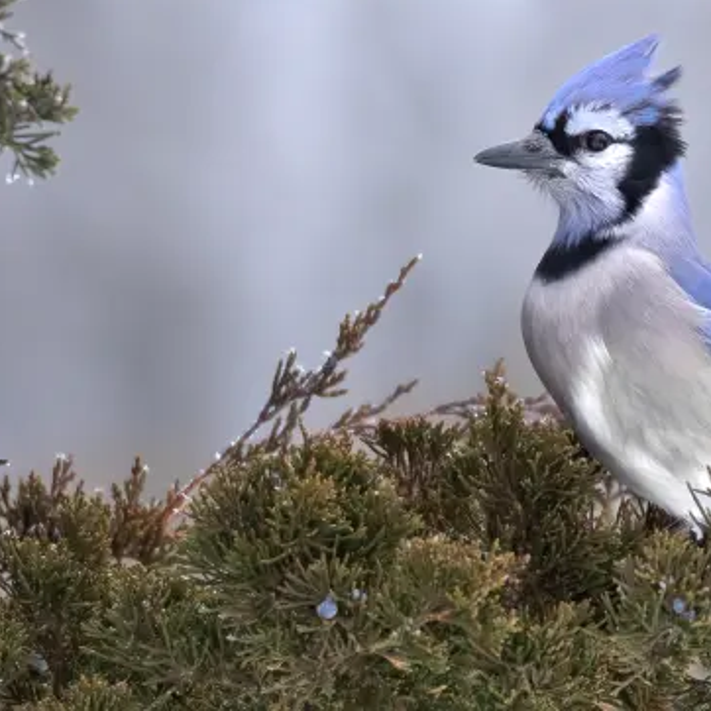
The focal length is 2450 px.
Input: For this image, determine the depth of the blue jay.
Output: Roughly 70.7 centimeters
Input: How far are the evergreen branch seen at x=297, y=395 and the blue jay seen at x=645, y=299 from each other?
Output: Roughly 10.4 centimeters
